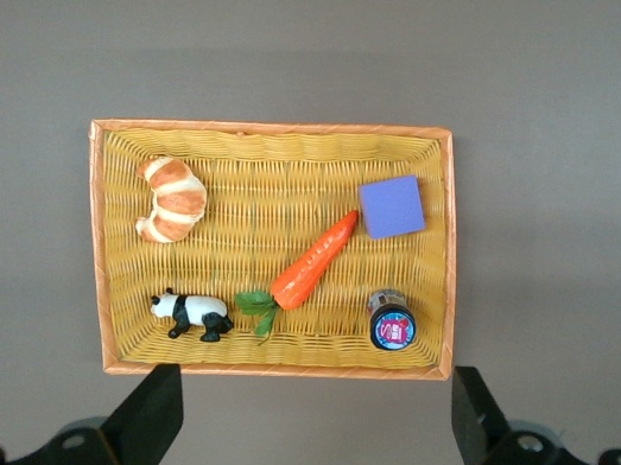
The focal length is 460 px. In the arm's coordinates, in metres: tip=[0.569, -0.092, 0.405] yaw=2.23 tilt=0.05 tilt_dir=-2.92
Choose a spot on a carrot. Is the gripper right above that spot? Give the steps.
Carrot: at (315, 260)
Going straight down, the gripper lands at: (331, 258)
Offset right in the image: about -0.018 m
Offset up in the image: about -0.001 m
Image right, in the arm's axes = (cos(yaw), sin(yaw)) = (cos(2.23), sin(2.23)) = (-0.612, 0.790)
Image up, in the arm's axes = (-sin(yaw), cos(yaw)) = (-0.790, -0.612)
Move = offset right * image right + offset up * image up = -0.018 * (-0.612, 0.790) + (-0.001) * (-0.790, -0.612) = (0.012, -0.014) m
Goal = tip + move = (0.569, -0.092) + (0.012, -0.014) = (0.581, -0.106) m
Distance to move = sqrt(0.012^2 + (-0.014)^2) = 0.018 m
Lined up (within 0.02 m)? 0.018 < 0.02, so yes
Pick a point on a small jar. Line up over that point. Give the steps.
Small jar: at (392, 322)
Going straight down, the gripper lands at: (331, 258)
Offset right in the image: about 0.064 m
Offset up in the image: about -0.061 m
Image right, in the arm's axes = (cos(yaw), sin(yaw)) = (cos(2.23), sin(2.23)) = (-0.612, 0.790)
Image up, in the arm's axes = (-sin(yaw), cos(yaw)) = (-0.790, -0.612)
Move = offset right * image right + offset up * image up = 0.064 * (-0.612, 0.790) + (-0.061) * (-0.790, -0.612) = (0.009, 0.088) m
Goal = tip + move = (0.569, -0.092) + (0.009, 0.088) = (0.578, -0.004) m
Distance to move = sqrt(0.009^2 + 0.088^2) = 0.088 m
Lined up before the move (within 0.02 m)? 0.088 >= 0.02, so no
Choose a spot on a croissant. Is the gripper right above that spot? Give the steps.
Croissant: at (170, 199)
Going straight down, the gripper lands at: (331, 258)
Offset right in the image: about -0.176 m
Offset up in the image: about 0.073 m
Image right, in the arm's axes = (cos(yaw), sin(yaw)) = (cos(2.23), sin(2.23)) = (-0.612, 0.790)
Image up, in the arm's axes = (-sin(yaw), cos(yaw)) = (-0.790, -0.612)
Move = offset right * image right + offset up * image up = -0.176 * (-0.612, 0.790) + 0.073 * (-0.790, -0.612) = (0.050, -0.184) m
Goal = tip + move = (0.569, -0.092) + (0.050, -0.184) = (0.619, -0.276) m
Distance to move = sqrt(0.050^2 + (-0.184)^2) = 0.191 m
Lined up (within 0.02 m)? 0.191 >= 0.02, so no
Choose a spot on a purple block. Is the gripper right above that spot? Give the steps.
Purple block: at (392, 206)
Going straight down, the gripper lands at: (331, 258)
Offset right in the image: about 0.067 m
Offset up in the image: about 0.061 m
Image right, in the arm's axes = (cos(yaw), sin(yaw)) = (cos(2.23), sin(2.23)) = (-0.612, 0.790)
Image up, in the arm's axes = (-sin(yaw), cos(yaw)) = (-0.790, -0.612)
Move = offset right * image right + offset up * image up = 0.067 * (-0.612, 0.790) + 0.061 * (-0.790, -0.612) = (-0.089, 0.016) m
Goal = tip + move = (0.569, -0.092) + (-0.089, 0.016) = (0.480, -0.076) m
Distance to move = sqrt((-0.089)^2 + 0.016^2) = 0.090 m
Lined up (within 0.02 m)? 0.090 >= 0.02, so no
